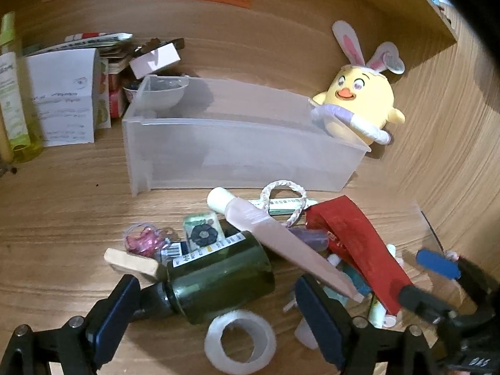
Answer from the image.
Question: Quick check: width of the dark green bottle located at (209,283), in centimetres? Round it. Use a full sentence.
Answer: The true width of the dark green bottle located at (209,283) is 4 centimetres.

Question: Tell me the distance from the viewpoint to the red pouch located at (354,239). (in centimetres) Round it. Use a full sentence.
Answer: Relative to the camera, the red pouch located at (354,239) sits at a depth of 16 centimetres.

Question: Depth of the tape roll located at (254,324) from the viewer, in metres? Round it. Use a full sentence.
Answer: From the viewpoint of this photo, the tape roll located at (254,324) is 0.11 metres away.

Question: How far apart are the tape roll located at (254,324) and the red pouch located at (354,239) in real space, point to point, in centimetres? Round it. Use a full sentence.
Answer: The tape roll located at (254,324) and the red pouch located at (354,239) are 12 centimetres apart.

